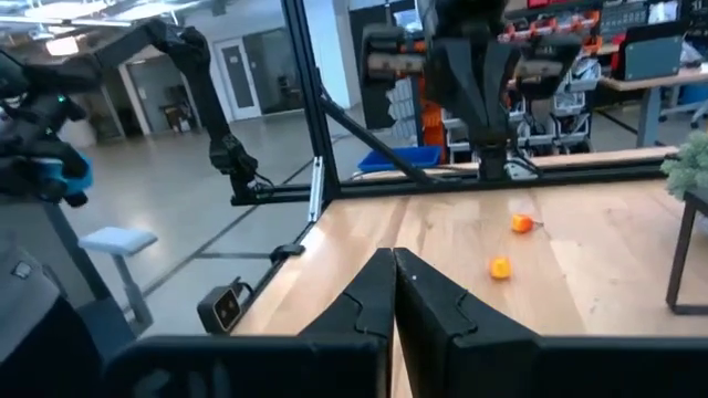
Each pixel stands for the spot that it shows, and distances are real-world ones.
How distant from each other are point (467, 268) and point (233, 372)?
0.514 m

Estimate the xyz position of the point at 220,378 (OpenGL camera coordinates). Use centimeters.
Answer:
(-1.4, -1.8, -3.6)

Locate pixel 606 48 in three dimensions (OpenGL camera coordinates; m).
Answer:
(1.482, 0.913, -2.093)

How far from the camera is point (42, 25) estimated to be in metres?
4.191

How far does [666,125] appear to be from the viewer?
3405mm

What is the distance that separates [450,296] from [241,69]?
556.1 cm

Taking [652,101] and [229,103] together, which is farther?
[229,103]

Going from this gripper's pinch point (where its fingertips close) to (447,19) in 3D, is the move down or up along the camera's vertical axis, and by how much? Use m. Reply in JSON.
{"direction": "up", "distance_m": 0.176}

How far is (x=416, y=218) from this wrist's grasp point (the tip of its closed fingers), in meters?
0.589

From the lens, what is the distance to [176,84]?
202.19 inches

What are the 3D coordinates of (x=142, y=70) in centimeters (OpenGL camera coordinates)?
(-305.0, 189.4, -507.3)

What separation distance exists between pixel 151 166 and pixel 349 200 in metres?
5.442

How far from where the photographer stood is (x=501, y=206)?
0.674 meters

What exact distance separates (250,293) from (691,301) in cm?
54.9

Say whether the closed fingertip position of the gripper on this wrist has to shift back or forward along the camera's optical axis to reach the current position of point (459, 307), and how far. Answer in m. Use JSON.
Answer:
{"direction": "back", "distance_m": 0.041}

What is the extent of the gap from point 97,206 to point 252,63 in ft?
8.791

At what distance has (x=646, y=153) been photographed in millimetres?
751

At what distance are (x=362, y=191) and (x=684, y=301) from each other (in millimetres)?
577

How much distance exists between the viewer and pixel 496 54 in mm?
287

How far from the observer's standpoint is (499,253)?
531 mm

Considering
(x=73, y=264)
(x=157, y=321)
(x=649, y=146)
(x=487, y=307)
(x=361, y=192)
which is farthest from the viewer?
(x=649, y=146)

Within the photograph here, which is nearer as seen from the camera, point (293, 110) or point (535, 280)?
point (535, 280)

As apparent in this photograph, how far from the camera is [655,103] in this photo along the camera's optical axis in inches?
86.76

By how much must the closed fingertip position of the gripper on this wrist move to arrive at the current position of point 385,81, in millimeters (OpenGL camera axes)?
(16, 128, -212)

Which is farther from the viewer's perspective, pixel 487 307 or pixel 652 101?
pixel 652 101

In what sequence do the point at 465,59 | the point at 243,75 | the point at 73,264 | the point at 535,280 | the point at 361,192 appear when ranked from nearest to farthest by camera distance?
1. the point at 465,59
2. the point at 535,280
3. the point at 361,192
4. the point at 73,264
5. the point at 243,75

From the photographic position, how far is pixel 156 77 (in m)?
5.104
